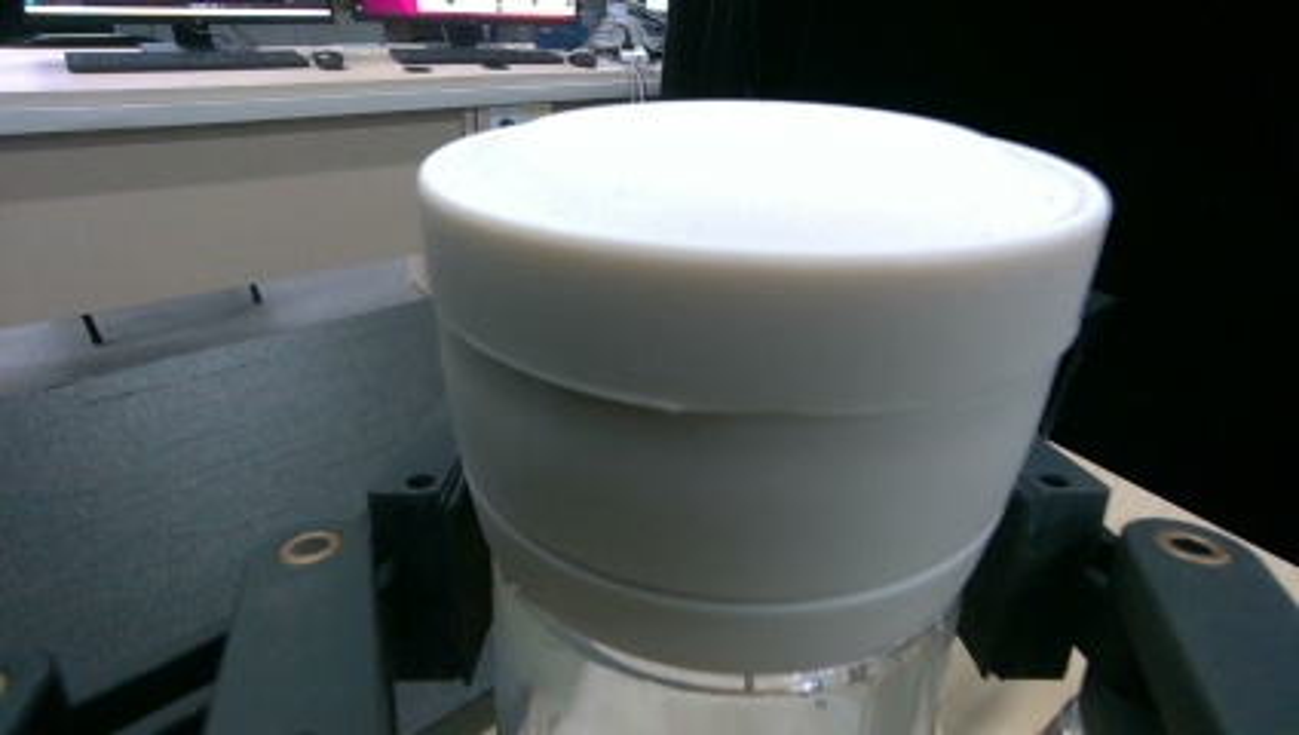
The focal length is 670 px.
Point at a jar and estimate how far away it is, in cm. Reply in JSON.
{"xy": [752, 369], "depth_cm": 4.5}
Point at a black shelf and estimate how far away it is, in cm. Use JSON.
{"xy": [197, 460], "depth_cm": 20.9}
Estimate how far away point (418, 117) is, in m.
1.50
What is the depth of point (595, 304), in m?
0.04
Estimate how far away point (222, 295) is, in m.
2.09
